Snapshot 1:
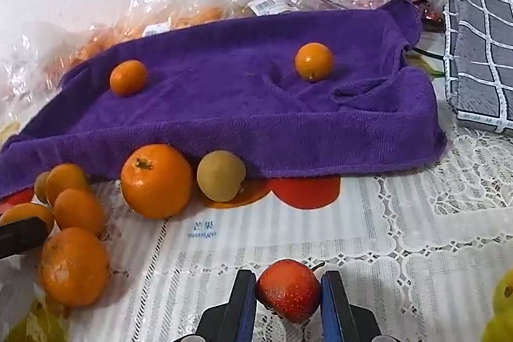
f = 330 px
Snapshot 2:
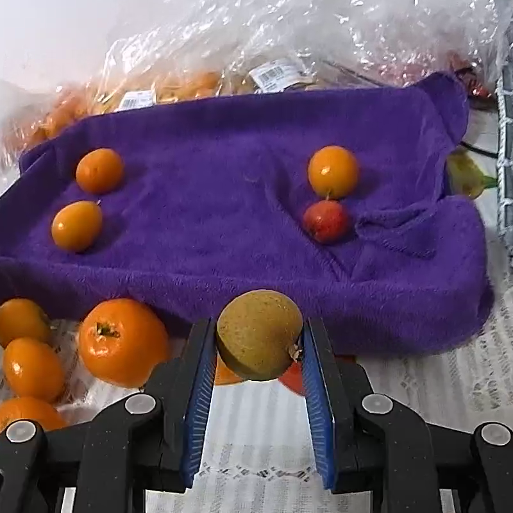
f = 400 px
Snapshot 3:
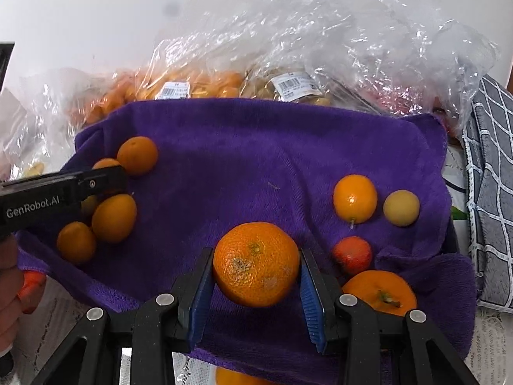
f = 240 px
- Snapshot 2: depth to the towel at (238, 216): 25 centimeters.
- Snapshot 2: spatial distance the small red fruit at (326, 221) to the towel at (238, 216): 7 centimeters.
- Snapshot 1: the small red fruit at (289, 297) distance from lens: 10 centimeters.
